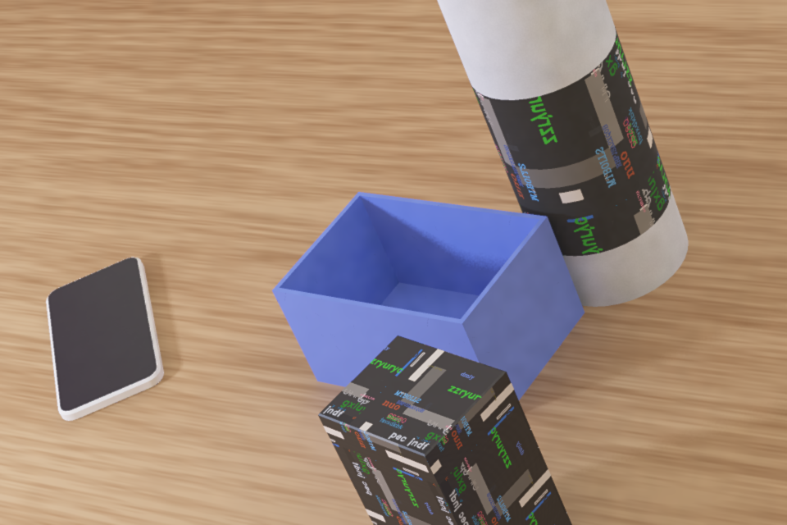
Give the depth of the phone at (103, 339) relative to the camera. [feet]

4.6ft

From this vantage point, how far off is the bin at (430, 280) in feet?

4.3ft

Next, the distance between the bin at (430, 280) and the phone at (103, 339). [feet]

0.8ft

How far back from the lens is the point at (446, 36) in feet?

5.2ft

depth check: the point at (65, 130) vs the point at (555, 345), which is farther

The point at (65, 130)

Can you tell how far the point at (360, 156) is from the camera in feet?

4.9ft

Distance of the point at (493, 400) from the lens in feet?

3.4ft

